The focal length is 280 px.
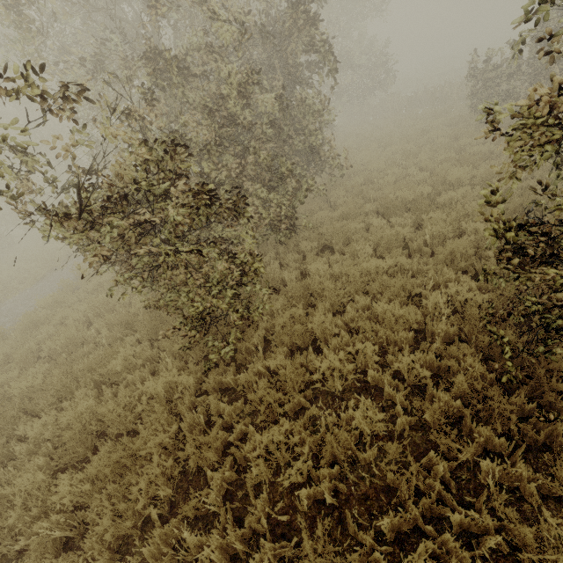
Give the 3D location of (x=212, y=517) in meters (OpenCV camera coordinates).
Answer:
(-0.82, 2.80, 3.34)

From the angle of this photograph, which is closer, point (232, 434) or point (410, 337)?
point (232, 434)

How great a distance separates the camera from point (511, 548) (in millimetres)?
2535

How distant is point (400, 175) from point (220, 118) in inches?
291

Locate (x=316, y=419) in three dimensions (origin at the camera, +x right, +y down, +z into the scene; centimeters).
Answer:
(49, 195, 399)

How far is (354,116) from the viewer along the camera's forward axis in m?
25.2

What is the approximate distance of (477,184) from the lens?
8.23 metres

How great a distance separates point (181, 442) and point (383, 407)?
3.02m

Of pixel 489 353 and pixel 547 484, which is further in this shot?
pixel 489 353

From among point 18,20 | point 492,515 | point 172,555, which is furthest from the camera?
point 18,20

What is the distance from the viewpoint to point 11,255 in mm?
15539

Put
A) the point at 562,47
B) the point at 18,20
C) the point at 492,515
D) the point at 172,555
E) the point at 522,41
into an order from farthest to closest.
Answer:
the point at 18,20 > the point at 562,47 > the point at 522,41 > the point at 172,555 > the point at 492,515

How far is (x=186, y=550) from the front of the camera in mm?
3150

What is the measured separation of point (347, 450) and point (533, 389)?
7.85 feet

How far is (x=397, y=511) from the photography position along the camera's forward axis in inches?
116

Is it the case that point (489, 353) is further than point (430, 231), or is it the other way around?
point (430, 231)

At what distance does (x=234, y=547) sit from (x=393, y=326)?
3.50m

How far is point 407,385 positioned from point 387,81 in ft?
80.1

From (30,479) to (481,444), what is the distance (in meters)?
5.58

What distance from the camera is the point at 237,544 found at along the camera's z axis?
111 inches

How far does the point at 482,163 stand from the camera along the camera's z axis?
9.22m

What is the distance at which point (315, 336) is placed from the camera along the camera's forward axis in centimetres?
531

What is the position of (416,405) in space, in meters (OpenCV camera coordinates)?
(1.78, 1.63, 3.72)
